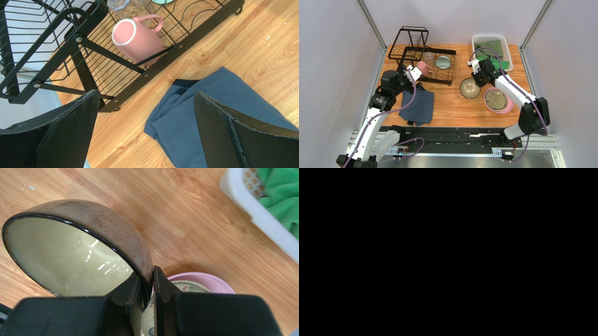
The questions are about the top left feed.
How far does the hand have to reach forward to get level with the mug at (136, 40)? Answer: Around 18.6 cm.
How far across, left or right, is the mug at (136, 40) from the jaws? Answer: Left by 2.1 cm.
